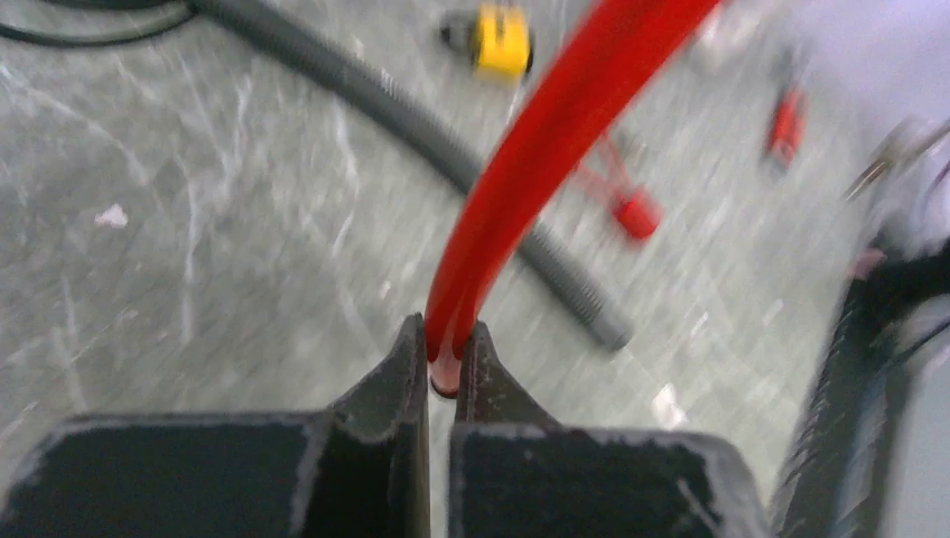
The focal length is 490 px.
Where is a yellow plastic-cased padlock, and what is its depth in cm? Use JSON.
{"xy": [503, 47], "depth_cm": 34.6}
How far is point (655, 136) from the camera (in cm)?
44.7
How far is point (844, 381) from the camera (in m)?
0.47
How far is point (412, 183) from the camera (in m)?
0.31
